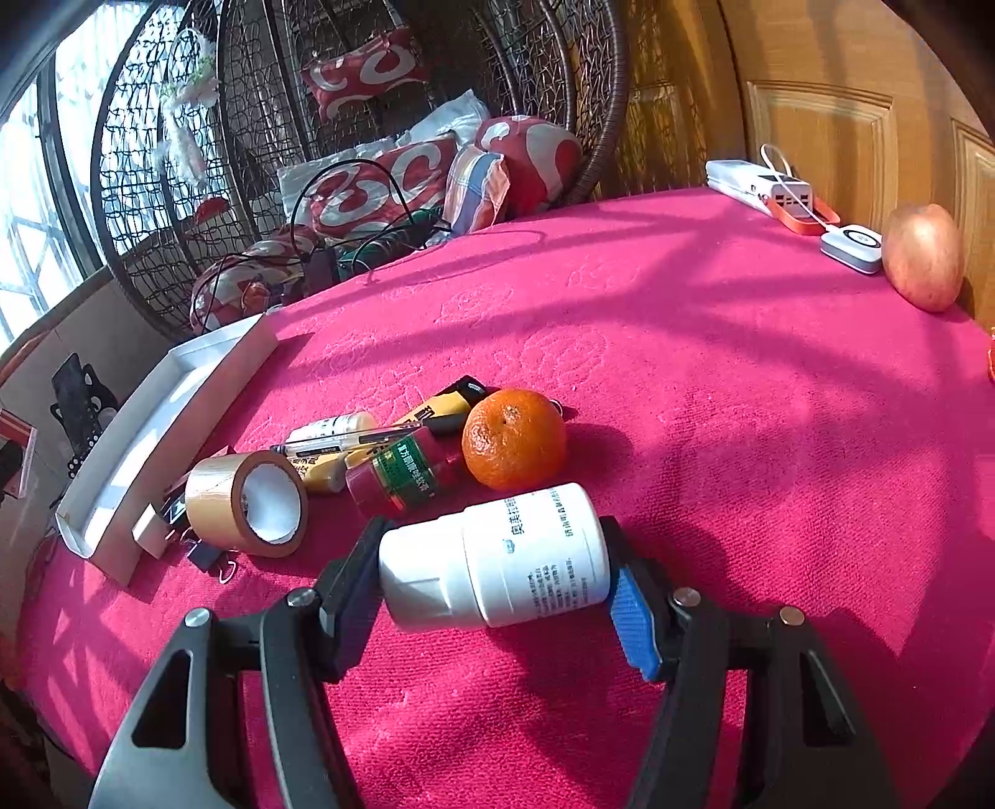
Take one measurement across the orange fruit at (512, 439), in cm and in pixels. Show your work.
Physical size ≈ 3.9 cm
Endpoints: (462, 439), (566, 439)
Size in the image = 566 − 462 = 104 px
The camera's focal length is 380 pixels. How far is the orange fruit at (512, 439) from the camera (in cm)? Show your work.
Depth = focal length × physical size / size in the image = 380 × 3.9 / 104 = 14.2 cm
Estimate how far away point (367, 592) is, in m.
0.09
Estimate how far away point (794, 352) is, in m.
0.16
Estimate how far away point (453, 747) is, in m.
0.09
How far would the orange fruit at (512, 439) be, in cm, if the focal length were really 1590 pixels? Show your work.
Depth = focal length × physical size / size in the image = 1590 × 3.9 / 104 = 59.6 cm
